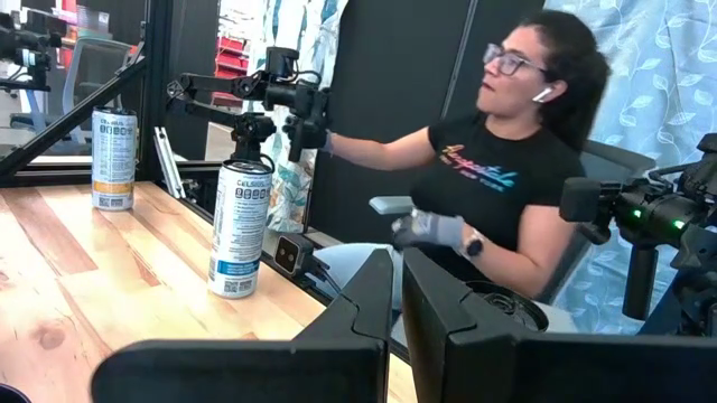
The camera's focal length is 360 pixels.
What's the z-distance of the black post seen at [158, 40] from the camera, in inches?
Approx. 25.1 inches.

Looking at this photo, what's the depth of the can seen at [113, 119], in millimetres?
Approx. 536 millimetres.

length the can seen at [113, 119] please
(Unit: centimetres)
Approx. 15.7 centimetres.

